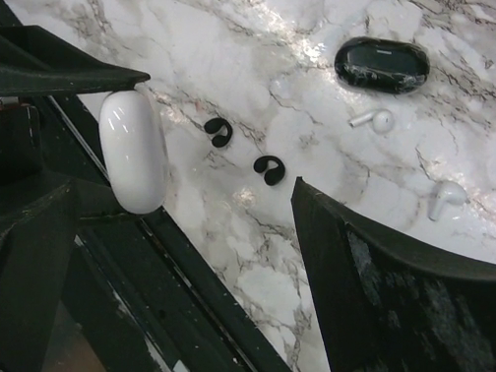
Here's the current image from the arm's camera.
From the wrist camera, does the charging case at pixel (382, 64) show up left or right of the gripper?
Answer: right
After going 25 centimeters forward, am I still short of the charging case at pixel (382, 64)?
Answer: no
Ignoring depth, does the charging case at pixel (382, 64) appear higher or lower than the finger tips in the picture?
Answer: higher
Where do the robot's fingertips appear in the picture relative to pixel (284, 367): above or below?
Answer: above
